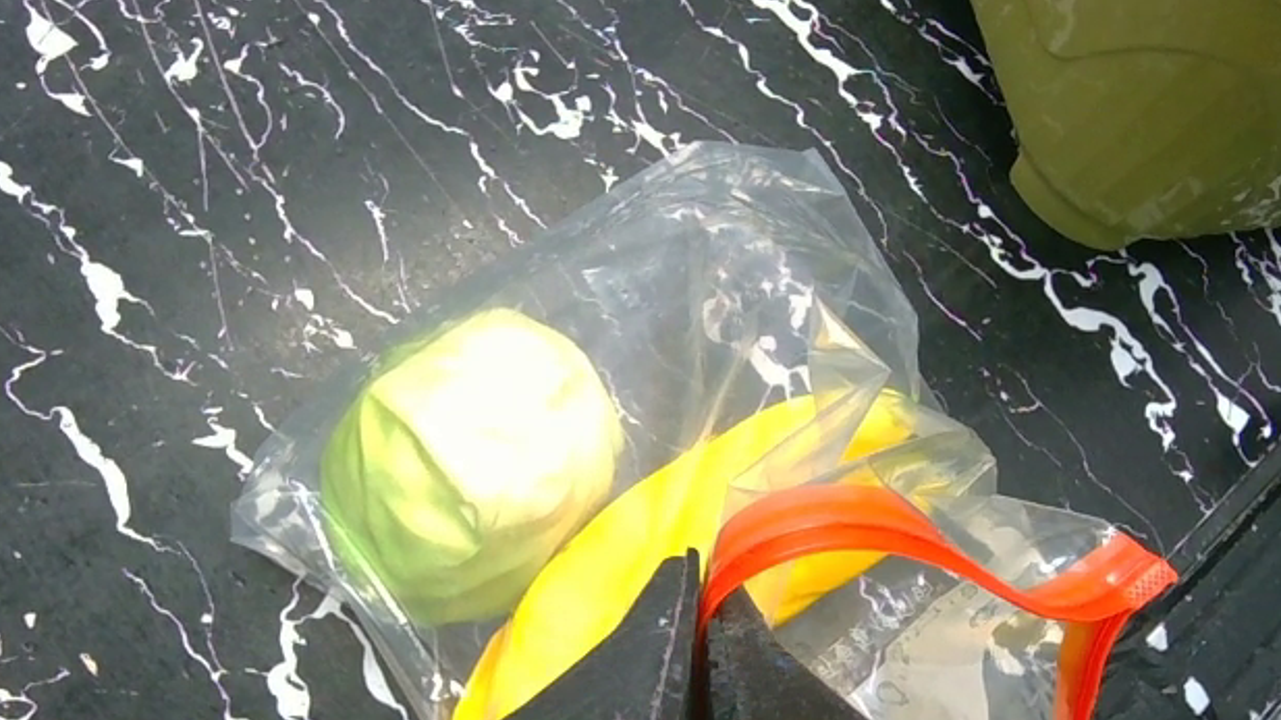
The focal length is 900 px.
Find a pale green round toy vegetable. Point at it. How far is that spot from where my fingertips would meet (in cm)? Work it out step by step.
Where the fingertips would meet: pixel (700, 582), depth ≈ 14.9 cm
Pale green round toy vegetable: pixel (474, 445), depth ≈ 24.3 cm
Forward = object depth − fingertip depth = 24.3 − 14.9 = 9.4 cm
Right of the fingertips ≈ -6.2 cm
Down from the fingertips ≈ -2.5 cm
Straight-line distance = √(forward² + right² + down²) = √(9.4² + (-6.2)² + (-2.5)²) = 11.5 cm
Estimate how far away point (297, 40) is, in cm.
36.7
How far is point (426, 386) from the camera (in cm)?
24.6
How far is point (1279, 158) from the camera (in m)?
0.341
